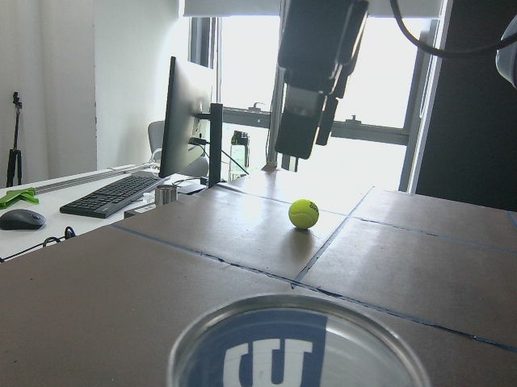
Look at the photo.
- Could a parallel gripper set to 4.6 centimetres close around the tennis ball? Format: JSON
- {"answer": false}
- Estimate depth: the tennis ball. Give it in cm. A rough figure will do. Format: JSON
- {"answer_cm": 80}
